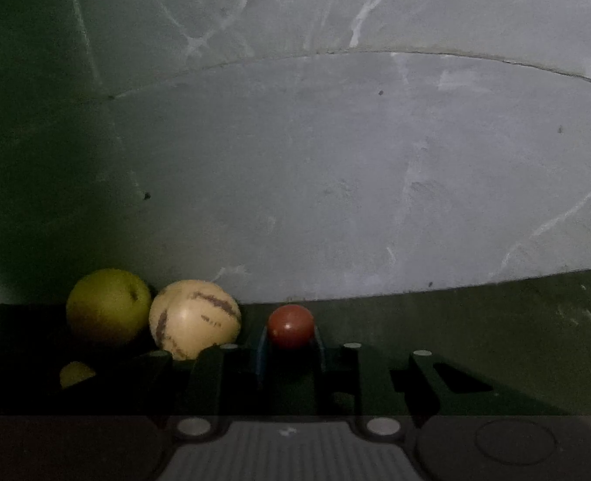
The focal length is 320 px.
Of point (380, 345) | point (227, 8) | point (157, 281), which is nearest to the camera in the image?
point (227, 8)

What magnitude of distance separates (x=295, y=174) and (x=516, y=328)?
153 millimetres

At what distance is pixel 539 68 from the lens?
0.334ft

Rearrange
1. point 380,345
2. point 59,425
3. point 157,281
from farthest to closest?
point 157,281
point 380,345
point 59,425

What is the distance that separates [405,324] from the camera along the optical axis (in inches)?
6.74

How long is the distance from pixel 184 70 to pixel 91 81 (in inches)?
1.84

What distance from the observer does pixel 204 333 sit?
152mm

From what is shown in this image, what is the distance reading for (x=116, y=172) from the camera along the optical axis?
145 mm

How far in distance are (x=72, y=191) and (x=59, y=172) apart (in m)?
0.013

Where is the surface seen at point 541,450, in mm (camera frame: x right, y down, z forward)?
(44, 37, 36)

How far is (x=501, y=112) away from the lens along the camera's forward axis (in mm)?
119

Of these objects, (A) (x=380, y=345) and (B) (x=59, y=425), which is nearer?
(B) (x=59, y=425)

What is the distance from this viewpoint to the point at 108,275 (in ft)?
0.536

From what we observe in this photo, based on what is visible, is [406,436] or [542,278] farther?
[542,278]

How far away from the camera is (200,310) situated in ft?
0.503

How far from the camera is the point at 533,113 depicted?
0.380 feet

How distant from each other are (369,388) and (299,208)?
10.1cm

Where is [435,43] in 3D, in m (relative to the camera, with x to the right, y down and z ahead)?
(0.056, -0.079, 0.104)

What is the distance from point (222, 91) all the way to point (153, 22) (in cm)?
4.4

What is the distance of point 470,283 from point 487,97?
0.379ft

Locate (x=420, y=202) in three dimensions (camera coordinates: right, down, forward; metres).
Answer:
(0.062, -0.019, 0.152)

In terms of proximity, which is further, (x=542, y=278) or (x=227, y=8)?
(x=542, y=278)

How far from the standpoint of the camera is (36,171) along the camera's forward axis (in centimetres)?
14.2
